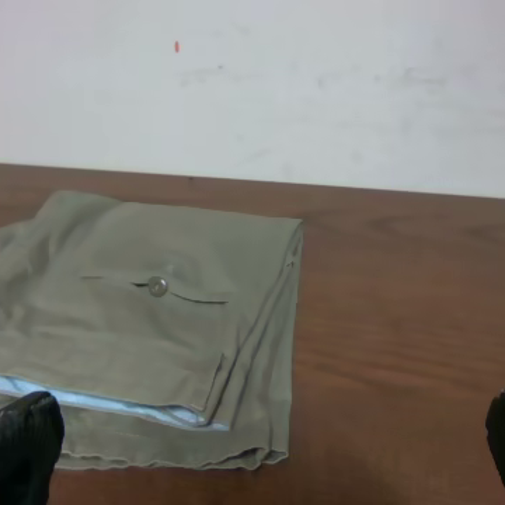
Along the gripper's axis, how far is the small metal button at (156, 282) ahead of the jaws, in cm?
roughly 24.7 cm
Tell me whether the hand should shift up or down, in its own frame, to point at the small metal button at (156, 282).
down
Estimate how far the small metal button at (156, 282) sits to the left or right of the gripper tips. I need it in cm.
9.7 cm left
